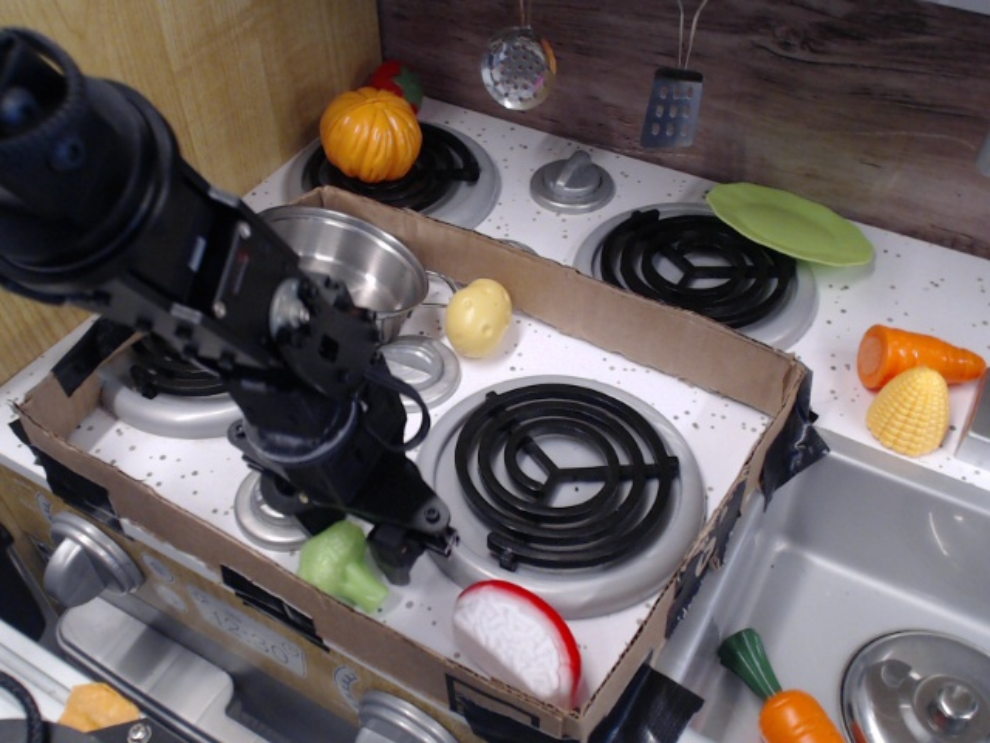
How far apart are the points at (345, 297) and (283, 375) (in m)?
0.04
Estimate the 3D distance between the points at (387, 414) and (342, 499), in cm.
3.6
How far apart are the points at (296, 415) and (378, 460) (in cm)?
7.0
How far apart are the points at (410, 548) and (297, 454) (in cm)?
7.7
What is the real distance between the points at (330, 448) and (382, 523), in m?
0.06
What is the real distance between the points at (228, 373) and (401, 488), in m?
0.09
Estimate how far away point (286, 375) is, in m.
0.29
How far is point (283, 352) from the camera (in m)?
0.26
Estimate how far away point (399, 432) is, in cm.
37.1
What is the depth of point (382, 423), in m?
0.36
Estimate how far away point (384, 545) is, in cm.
36.3
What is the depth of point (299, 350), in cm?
27.0
